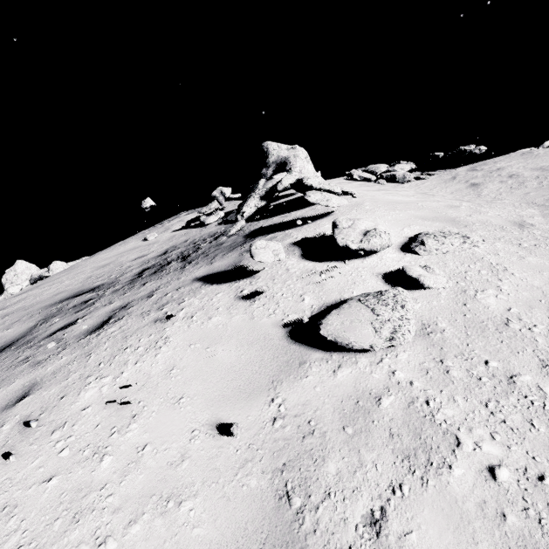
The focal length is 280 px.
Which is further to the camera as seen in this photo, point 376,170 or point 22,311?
point 376,170

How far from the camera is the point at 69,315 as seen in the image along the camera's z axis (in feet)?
17.4

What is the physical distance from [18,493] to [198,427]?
4.01 ft

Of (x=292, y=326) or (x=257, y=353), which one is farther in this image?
(x=292, y=326)

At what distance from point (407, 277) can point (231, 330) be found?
228cm

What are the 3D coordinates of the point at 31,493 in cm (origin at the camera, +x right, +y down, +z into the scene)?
(-163, 147, 187)

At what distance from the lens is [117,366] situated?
9.67ft

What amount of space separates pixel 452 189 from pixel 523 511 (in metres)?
10.5

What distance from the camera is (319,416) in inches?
80.3

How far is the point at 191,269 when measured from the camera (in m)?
5.64

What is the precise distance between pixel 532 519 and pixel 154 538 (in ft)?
6.15

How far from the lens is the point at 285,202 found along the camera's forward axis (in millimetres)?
9755

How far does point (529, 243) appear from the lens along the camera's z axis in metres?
4.19

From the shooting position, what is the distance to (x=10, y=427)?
2.48 metres

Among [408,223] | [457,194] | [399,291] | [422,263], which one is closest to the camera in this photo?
[399,291]

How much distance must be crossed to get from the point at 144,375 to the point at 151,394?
284mm

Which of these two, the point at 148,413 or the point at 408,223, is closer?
the point at 148,413

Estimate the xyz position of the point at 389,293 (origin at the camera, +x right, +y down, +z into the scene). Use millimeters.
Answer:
(1205, 200, 2930)

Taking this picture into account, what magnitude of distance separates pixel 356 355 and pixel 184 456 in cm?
160

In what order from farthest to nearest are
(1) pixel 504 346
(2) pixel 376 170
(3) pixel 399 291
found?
(2) pixel 376 170, (3) pixel 399 291, (1) pixel 504 346

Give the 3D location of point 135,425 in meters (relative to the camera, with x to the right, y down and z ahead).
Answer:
(-1.13, 1.23, 2.28)

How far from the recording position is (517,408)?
72.1 inches

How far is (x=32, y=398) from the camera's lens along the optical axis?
109 inches
